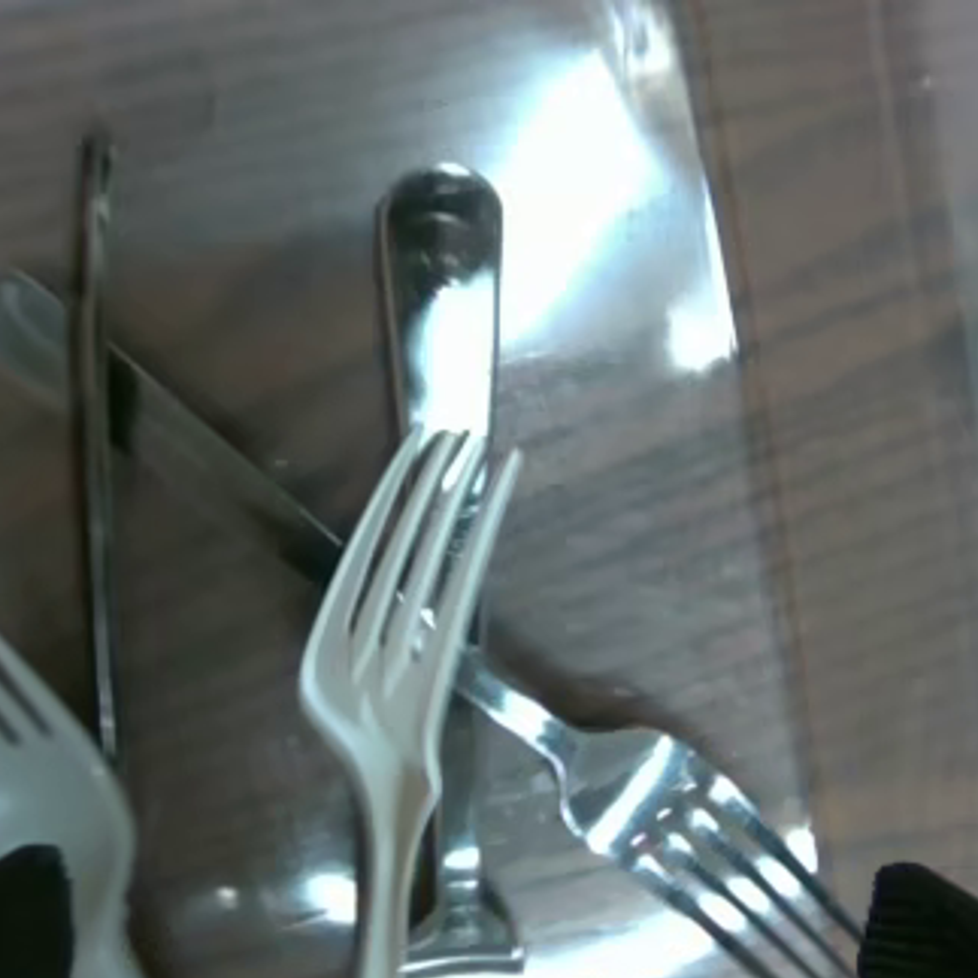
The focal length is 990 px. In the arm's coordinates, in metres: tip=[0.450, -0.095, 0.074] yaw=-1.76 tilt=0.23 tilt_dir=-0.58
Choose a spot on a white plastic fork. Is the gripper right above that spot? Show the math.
White plastic fork: pixel (1, 737)
Where the gripper would land: (428, 643)
Offset right in the picture ≈ -0.073 m
Offset up in the picture ≈ -0.017 m
Picture right, in the arm's axes = (cos(yaw), sin(yaw)) = (cos(-1.76), sin(-1.76)) = (-0.188, -0.982)
Picture up, in the arm's axes = (-sin(yaw), cos(yaw)) = (0.982, -0.188)
Move = offset right × picture right + offset up × picture up = -0.073 × (-0.188, -0.982) + (-0.017) × (0.982, -0.188) = (-0.003, 0.075) m
Target = tip + move = (0.450, -0.095) + (-0.003, 0.075) = (0.447, -0.020) m
Distance to move = √((-0.003)² + 0.075²) = 0.075 m
Lined up (within 0.02 m)? 0.075 ≥ 0.02, so no
